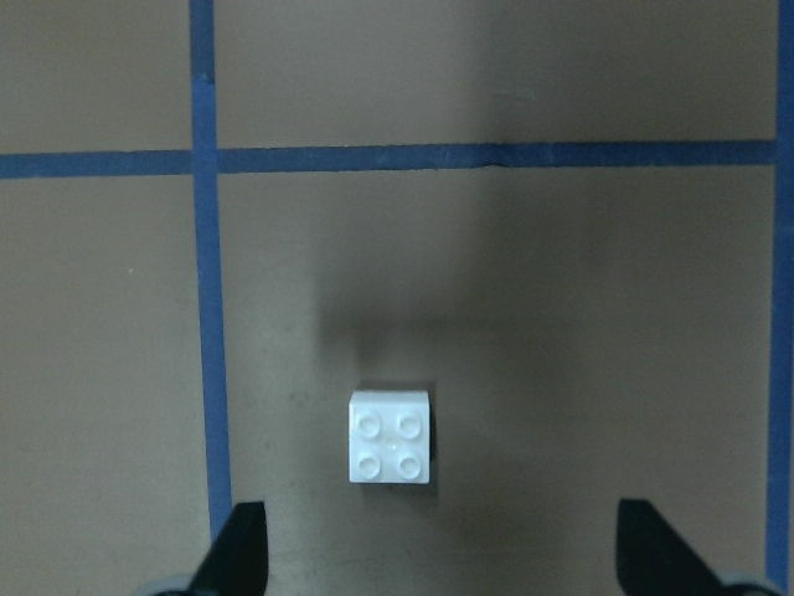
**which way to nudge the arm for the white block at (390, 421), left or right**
The white block at (390, 421)? left.

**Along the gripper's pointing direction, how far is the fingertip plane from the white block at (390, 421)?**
The white block at (390, 421) is 6.0 cm ahead.

